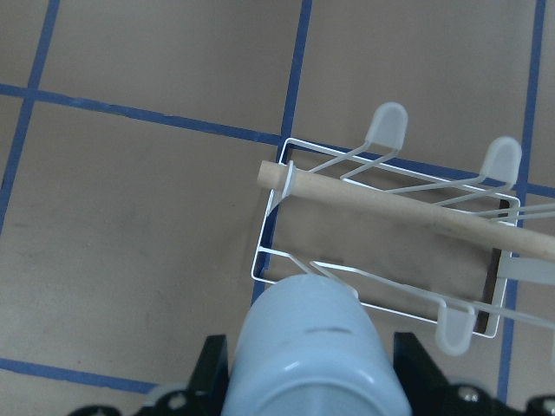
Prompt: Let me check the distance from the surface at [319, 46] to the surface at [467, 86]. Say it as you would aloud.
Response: six inches

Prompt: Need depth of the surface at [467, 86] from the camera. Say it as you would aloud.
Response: fifteen inches

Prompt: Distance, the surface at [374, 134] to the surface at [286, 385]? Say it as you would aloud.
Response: six inches

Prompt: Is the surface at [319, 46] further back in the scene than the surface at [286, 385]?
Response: yep

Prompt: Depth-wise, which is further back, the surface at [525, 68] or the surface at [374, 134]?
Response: the surface at [525, 68]

